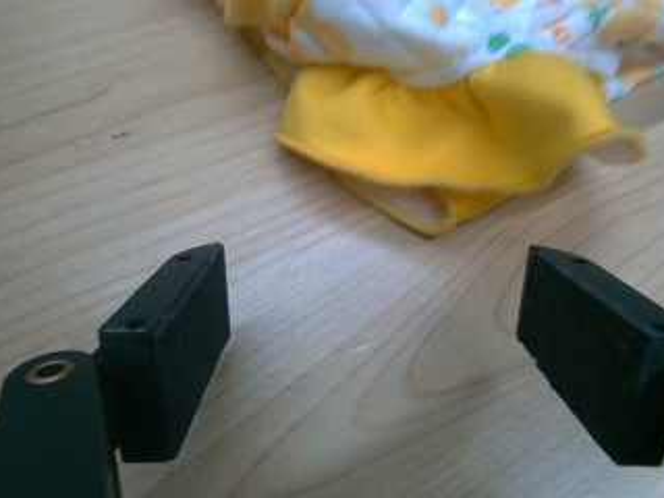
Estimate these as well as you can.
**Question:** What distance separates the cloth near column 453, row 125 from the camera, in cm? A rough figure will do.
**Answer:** 12 cm or so.

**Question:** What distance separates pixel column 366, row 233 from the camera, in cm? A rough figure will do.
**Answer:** 13 cm or so.

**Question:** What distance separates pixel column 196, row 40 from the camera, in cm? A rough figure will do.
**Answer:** 16 cm or so.

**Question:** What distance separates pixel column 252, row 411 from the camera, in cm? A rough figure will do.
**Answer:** 10 cm or so.

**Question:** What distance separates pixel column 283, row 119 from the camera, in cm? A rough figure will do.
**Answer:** 13 cm or so.

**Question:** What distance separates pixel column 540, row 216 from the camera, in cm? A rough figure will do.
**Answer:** 14 cm or so.

